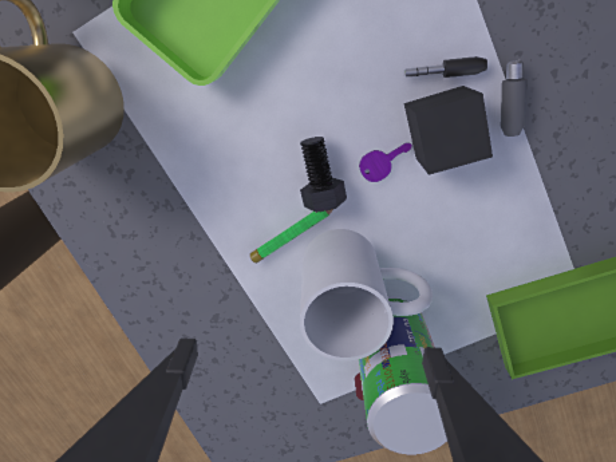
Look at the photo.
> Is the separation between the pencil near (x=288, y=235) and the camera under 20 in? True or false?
true
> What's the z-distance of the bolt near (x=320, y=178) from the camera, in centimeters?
about 37.2 cm
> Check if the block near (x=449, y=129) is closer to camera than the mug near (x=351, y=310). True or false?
true
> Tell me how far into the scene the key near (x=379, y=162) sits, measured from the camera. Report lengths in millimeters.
about 388 mm
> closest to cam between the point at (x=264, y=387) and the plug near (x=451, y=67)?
the plug near (x=451, y=67)
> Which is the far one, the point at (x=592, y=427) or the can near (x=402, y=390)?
the point at (x=592, y=427)
